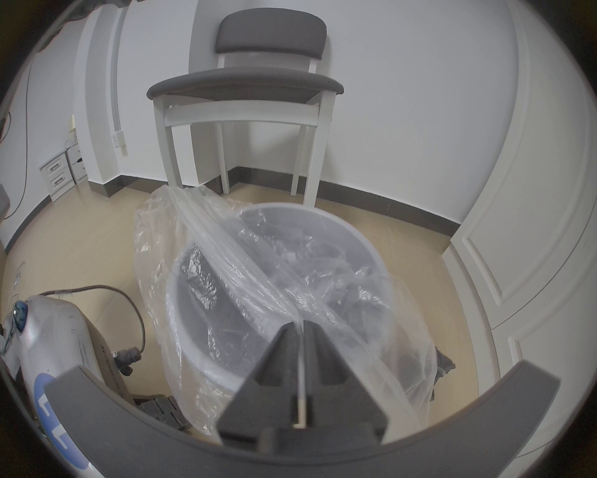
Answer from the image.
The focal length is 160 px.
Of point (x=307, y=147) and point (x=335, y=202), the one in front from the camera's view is point (x=307, y=147).
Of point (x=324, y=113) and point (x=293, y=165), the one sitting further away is point (x=293, y=165).
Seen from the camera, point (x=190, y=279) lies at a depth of 14.0cm.
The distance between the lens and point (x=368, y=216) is 72.6cm.
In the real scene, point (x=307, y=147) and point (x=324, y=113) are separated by 44.1cm, point to point.
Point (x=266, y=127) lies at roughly 63.0cm from the camera.
